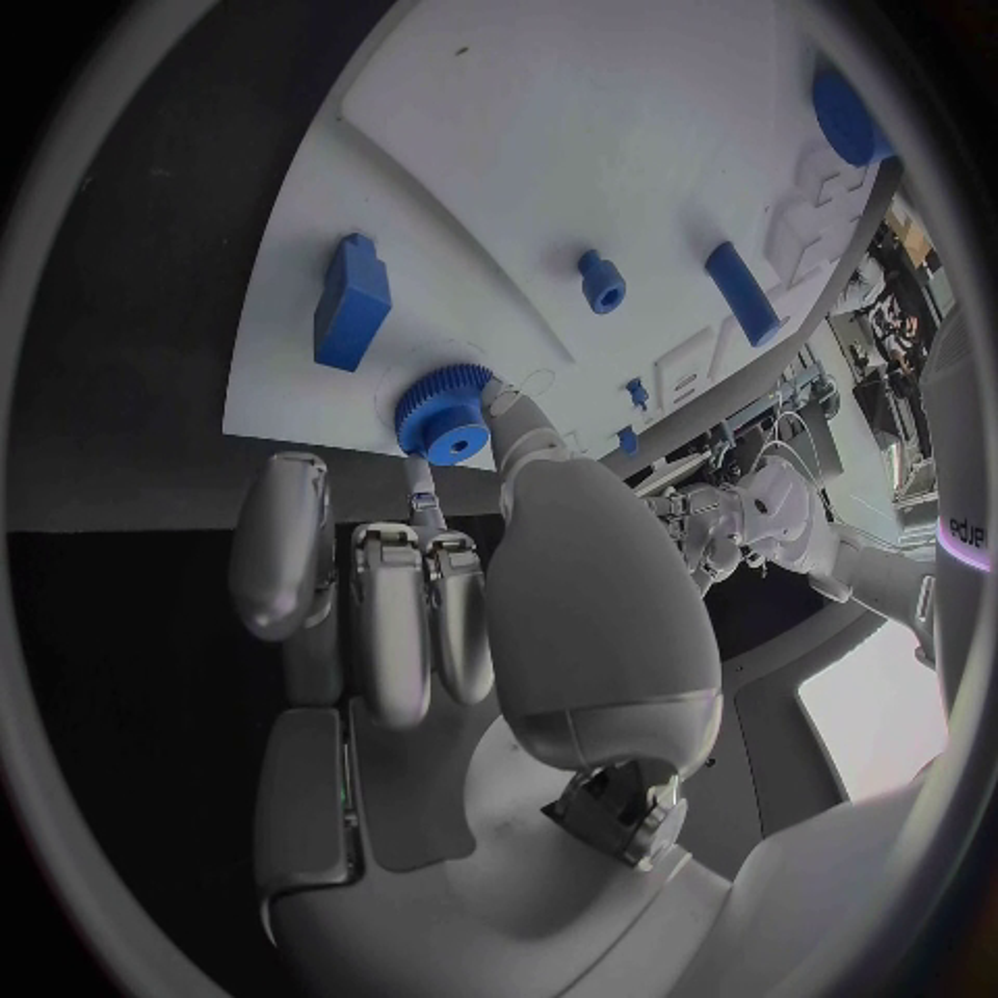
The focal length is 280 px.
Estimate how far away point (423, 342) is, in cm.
10.3
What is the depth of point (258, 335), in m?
0.067
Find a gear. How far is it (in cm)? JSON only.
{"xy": [441, 410], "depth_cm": 13.1}
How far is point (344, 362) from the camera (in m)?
0.065
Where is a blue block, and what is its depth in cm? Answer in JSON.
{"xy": [348, 302], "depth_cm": 5.1}
